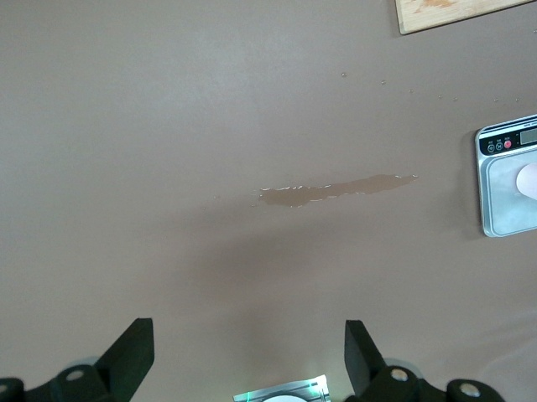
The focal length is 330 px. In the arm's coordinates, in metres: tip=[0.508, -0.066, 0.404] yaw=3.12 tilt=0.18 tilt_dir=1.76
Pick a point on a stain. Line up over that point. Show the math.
Stain: at (299, 196)
Spot straight below the gripper: (255, 177)
Gap right in the picture ≈ 0.076 m
Gap up in the picture ≈ -0.035 m
Picture right, in the arm's axes = (cos(yaw), sin(yaw)) = (cos(3.12), sin(3.12)) = (-1.000, 0.022)
Picture up, in the arm's axes = (-sin(yaw), cos(yaw)) = (-0.022, -1.000)
Move = gap right × picture right + gap up × picture up = 0.076 × (-1.000, 0.022) + (-0.035) × (-0.022, -1.000) = (-0.075, 0.037) m
Target = tip + move = (0.508, -0.066) + (-0.075, 0.037) = (0.433, -0.029) m
Length of the move = √((-0.075)² + 0.037²) = 0.084 m
Lined up already (within 0.02 m)? 0.084 ≥ 0.02, so no
